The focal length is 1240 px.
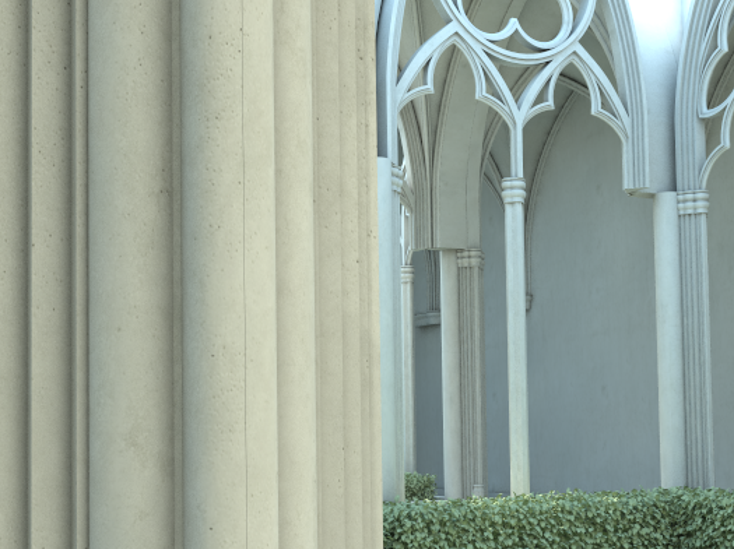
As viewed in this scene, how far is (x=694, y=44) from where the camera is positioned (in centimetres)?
1330

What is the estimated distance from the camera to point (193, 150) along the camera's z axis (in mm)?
1662

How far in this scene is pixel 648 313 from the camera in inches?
797

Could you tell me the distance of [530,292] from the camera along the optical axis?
2329 centimetres

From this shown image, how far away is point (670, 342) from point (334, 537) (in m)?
11.7

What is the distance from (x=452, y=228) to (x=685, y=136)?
458 cm

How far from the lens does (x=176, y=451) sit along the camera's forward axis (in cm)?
166

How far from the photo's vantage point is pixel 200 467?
161 centimetres

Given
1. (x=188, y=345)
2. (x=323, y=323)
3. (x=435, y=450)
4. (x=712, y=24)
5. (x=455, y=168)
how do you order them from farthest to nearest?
(x=435, y=450)
(x=455, y=168)
(x=712, y=24)
(x=323, y=323)
(x=188, y=345)

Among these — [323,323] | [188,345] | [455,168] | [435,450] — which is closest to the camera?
[188,345]

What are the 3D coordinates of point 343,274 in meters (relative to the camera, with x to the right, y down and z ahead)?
(-0.04, 0.00, 1.95)

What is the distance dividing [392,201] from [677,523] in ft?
13.6

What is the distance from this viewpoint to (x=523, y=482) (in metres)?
12.0

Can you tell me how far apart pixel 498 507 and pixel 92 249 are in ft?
30.7

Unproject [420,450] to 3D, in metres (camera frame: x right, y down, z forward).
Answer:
(1.16, 3.84, 26.84)

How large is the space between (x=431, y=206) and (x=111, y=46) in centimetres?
1563

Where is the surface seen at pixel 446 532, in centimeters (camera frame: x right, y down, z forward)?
(68, 222, 1050)

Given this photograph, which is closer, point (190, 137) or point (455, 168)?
point (190, 137)

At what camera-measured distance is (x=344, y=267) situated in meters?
1.95

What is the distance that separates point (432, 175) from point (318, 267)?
611 inches

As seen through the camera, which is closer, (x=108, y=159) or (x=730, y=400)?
(x=108, y=159)

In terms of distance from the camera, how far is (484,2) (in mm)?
16455

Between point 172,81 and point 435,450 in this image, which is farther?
point 435,450
